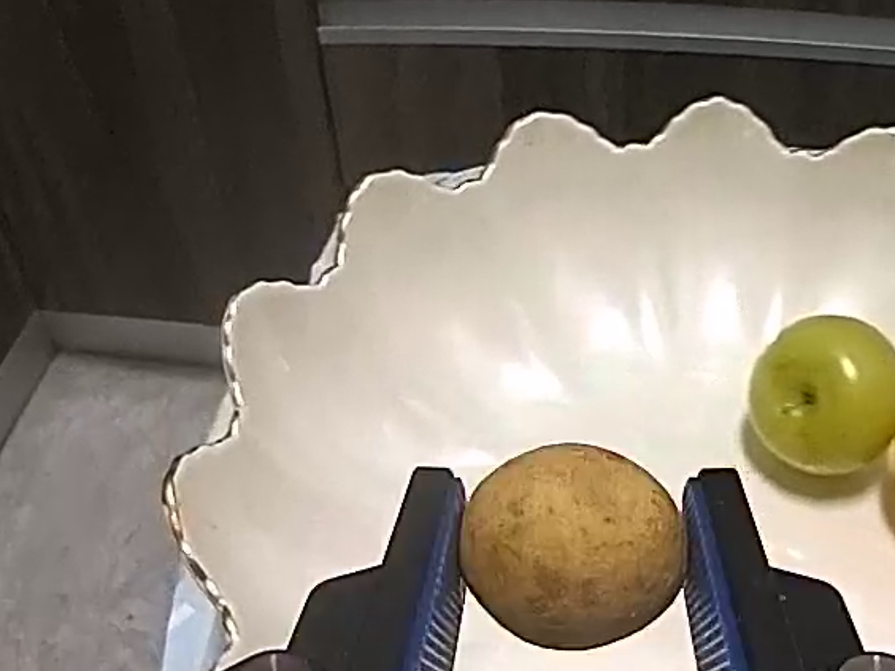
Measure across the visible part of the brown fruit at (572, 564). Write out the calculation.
True span ≈ 2.5 cm
Edges: (572, 443), (572, 651)
Apparent span = 651 − 443 = 208 px
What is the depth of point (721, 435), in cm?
30.7
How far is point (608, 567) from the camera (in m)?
0.105
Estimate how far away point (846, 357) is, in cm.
27.1
